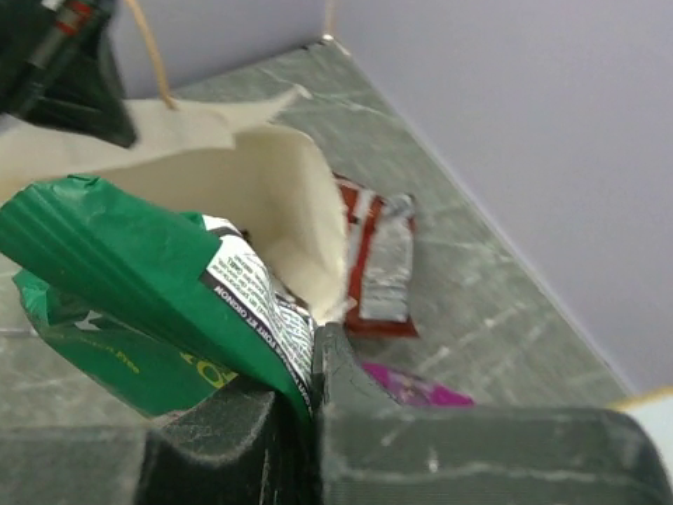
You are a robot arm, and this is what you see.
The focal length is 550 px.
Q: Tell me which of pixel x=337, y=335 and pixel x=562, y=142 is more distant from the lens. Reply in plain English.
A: Between pixel x=337, y=335 and pixel x=562, y=142, the object deeper in the scene is pixel x=562, y=142.
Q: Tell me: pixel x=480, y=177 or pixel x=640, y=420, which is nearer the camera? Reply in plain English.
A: For pixel x=480, y=177 versus pixel x=640, y=420, closer to the camera is pixel x=640, y=420.
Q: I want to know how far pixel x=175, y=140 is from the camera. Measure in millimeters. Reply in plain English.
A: The z-distance from the camera to pixel x=175, y=140 is 392mm.
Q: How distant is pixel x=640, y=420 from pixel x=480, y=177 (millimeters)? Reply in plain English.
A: A straight line from pixel x=480, y=177 to pixel x=640, y=420 would be 355mm long.
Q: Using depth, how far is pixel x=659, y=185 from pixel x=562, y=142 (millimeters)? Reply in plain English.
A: Taking depth into account, pixel x=659, y=185 and pixel x=562, y=142 are 113mm apart.
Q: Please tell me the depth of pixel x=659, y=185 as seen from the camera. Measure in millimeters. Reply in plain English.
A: Looking through the camera, pixel x=659, y=185 is about 521mm away.
